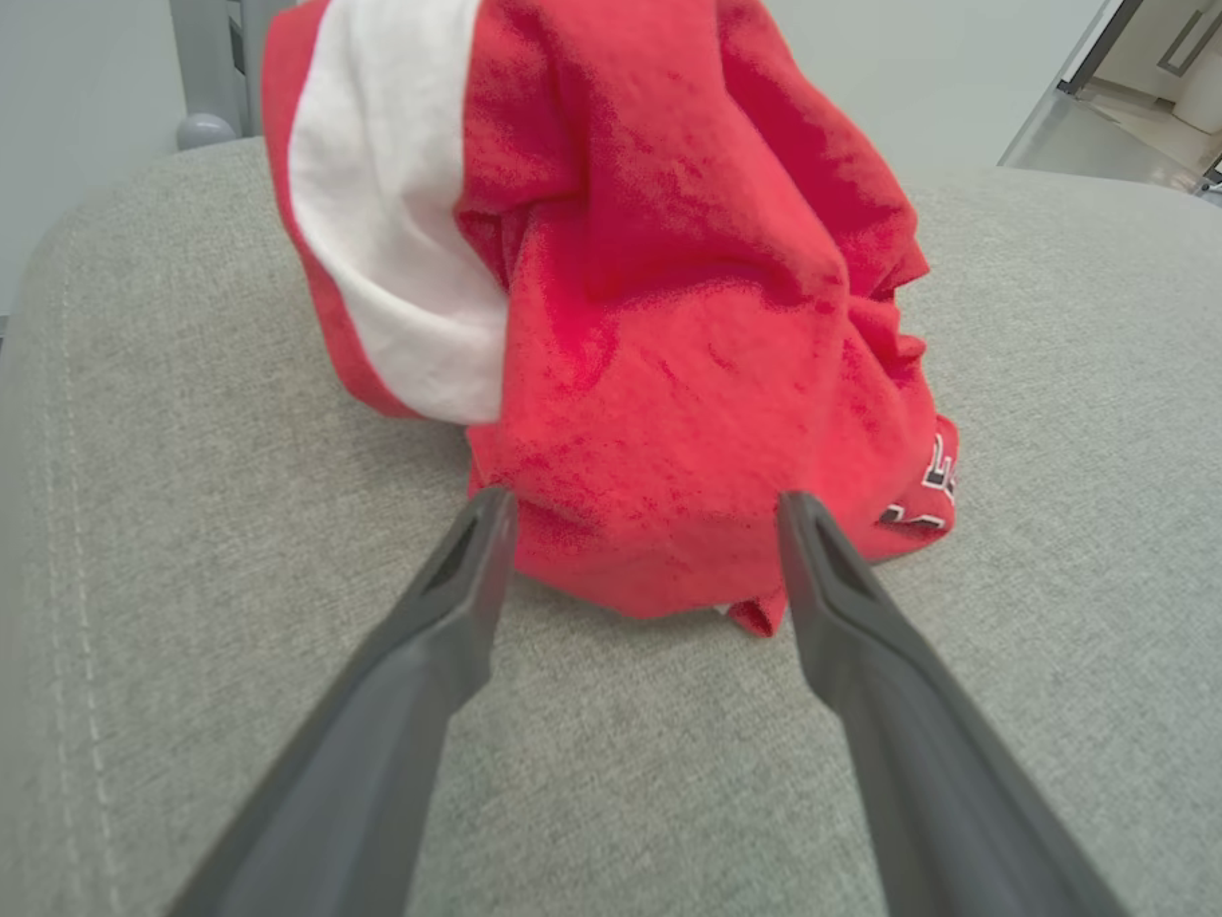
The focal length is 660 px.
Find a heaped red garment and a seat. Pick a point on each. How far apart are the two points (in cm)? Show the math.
Heaped red garment: pixel (637, 309), depth ≈ 12.3 cm
Seat: pixel (1103, 644), depth ≈ 17.4 cm
Offset across the image ≈ 14.9 cm
Depth offset = 17.4 - 12.3 = 5.1 cm
Total distance = √(offset across the image² + depth offset²) = √(14.9² + 5.1²) = 15.7 cm
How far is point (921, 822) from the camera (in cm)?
6.1
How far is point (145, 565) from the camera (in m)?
0.150
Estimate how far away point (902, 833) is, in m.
0.063
